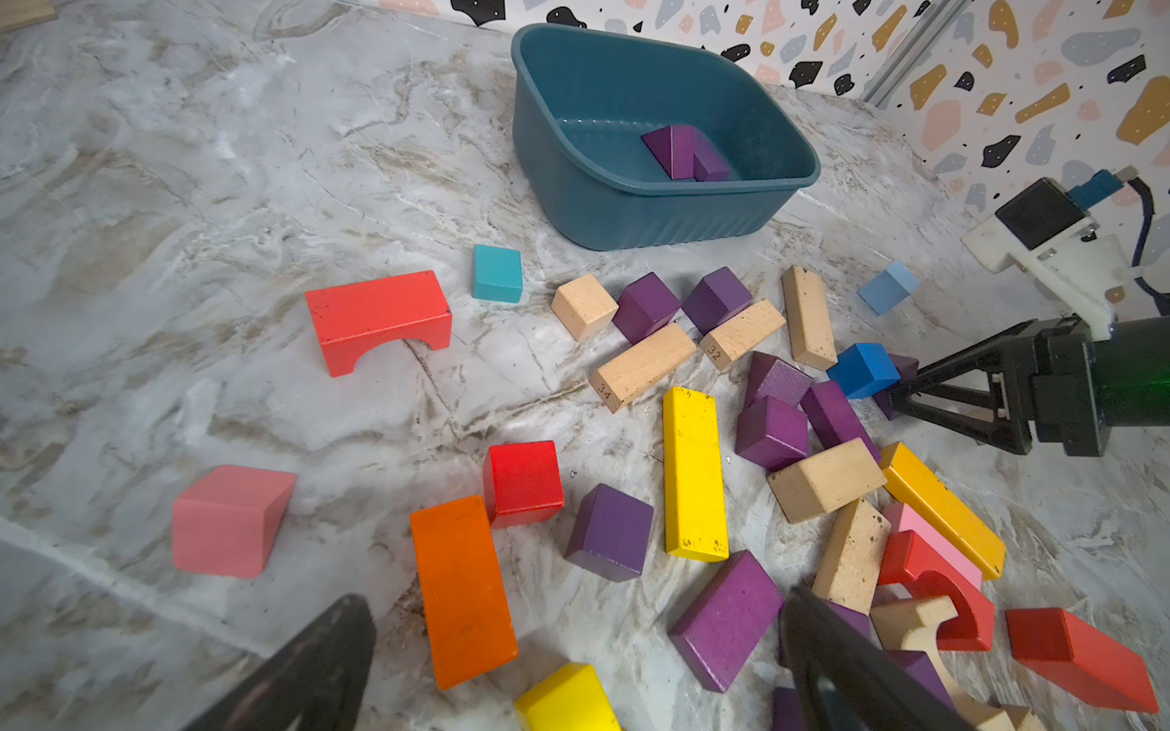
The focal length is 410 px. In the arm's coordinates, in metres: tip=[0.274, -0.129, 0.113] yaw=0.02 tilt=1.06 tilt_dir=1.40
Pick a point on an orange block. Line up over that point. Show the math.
Orange block: at (465, 602)
Going straight down, the gripper lands at: (520, 624)
Gap right in the image: about -0.021 m
Gap up in the image: about 0.006 m
Image right, in the arm's axes = (cos(yaw), sin(yaw)) = (cos(0.02), sin(0.02)) = (1.000, 0.020)
Image up, in the arm's axes = (-sin(yaw), cos(yaw)) = (-0.020, 1.000)
Move = gap right * image right + gap up * image up = -0.021 * (1.000, 0.020) + 0.006 * (-0.020, 1.000) = (-0.021, 0.006) m
Goal = tip + move = (0.274, -0.129) + (-0.021, 0.006) = (0.253, -0.123) m
Length of the move = sqrt((-0.021)^2 + 0.006^2) = 0.022 m
Lined up to begin with (within 0.02 m)? 0.022 >= 0.02, so no
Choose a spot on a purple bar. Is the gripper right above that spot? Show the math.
Purple bar: at (716, 633)
Going straight down, the gripper lands at: (520, 624)
Gap right in the image: about 0.094 m
Gap up in the image: about -0.002 m
Image right, in the arm's axes = (cos(yaw), sin(yaw)) = (cos(0.02), sin(0.02)) = (1.000, 0.020)
Image up, in the arm's axes = (-sin(yaw), cos(yaw)) = (-0.020, 1.000)
Move = gap right * image right + gap up * image up = 0.094 * (1.000, 0.020) + (-0.002) * (-0.020, 1.000) = (0.094, 0.000) m
Goal = tip + move = (0.274, -0.129) + (0.094, 0.000) = (0.368, -0.129) m
Length of the move = sqrt(0.094^2 + 0.000^2) = 0.094 m
Lined up (within 0.02 m)? 0.094 >= 0.02, so no
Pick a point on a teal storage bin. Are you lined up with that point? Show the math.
Teal storage bin: at (603, 87)
Going straight down, the gripper lands at: (520, 624)
Gap right in the image: about 0.041 m
Gap up in the image: about 0.373 m
Image right, in the arm's axes = (cos(yaw), sin(yaw)) = (cos(0.02), sin(0.02)) = (1.000, 0.020)
Image up, in the arm's axes = (-sin(yaw), cos(yaw)) = (-0.020, 1.000)
Move = gap right * image right + gap up * image up = 0.041 * (1.000, 0.020) + 0.373 * (-0.020, 1.000) = (0.034, 0.374) m
Goal = tip + move = (0.274, -0.129) + (0.034, 0.374) = (0.308, 0.245) m
Length of the move = sqrt(0.034^2 + 0.374^2) = 0.376 m
Lined up (within 0.02 m)? 0.376 >= 0.02, so no
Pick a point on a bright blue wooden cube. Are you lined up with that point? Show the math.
Bright blue wooden cube: at (497, 262)
Going straight down, the gripper lands at: (520, 624)
Gap right in the image: about -0.026 m
Gap up in the image: about 0.175 m
Image right, in the arm's axes = (cos(yaw), sin(yaw)) = (cos(0.02), sin(0.02)) = (1.000, 0.020)
Image up, in the arm's axes = (-sin(yaw), cos(yaw)) = (-0.020, 1.000)
Move = gap right * image right + gap up * image up = -0.026 * (1.000, 0.020) + 0.175 * (-0.020, 1.000) = (-0.029, 0.174) m
Goal = tip + move = (0.274, -0.129) + (-0.029, 0.174) = (0.245, 0.045) m
Length of the move = sqrt((-0.029)^2 + 0.174^2) = 0.176 m
Lined up (within 0.02 m)? 0.176 >= 0.02, so no
